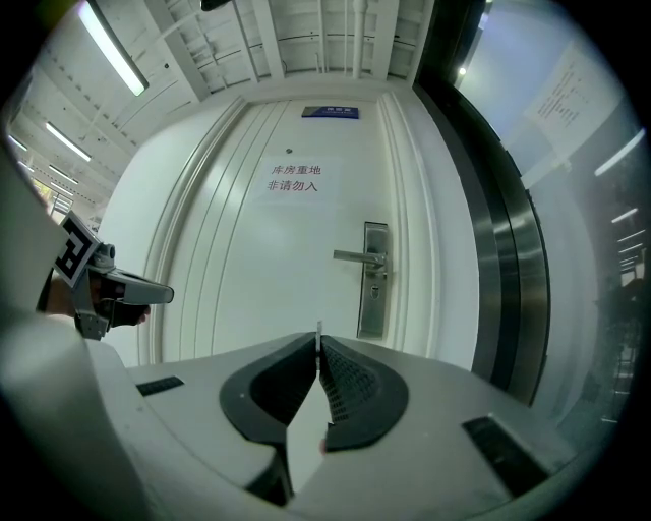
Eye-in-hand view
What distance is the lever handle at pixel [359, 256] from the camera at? ~36.7cm
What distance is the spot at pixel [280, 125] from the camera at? ~60.7cm
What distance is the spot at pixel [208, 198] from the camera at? ~51.3cm
